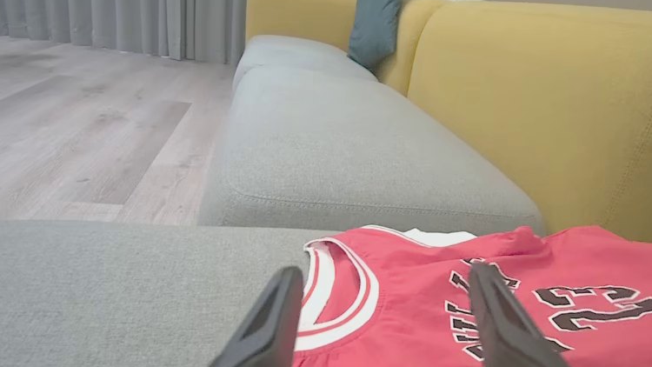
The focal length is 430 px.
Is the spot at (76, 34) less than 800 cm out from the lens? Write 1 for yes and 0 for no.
1

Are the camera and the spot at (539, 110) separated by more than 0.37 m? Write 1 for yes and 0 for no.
1

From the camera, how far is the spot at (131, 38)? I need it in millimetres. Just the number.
3484

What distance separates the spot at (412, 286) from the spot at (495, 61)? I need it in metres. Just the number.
0.860

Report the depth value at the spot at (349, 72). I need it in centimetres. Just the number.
166.3

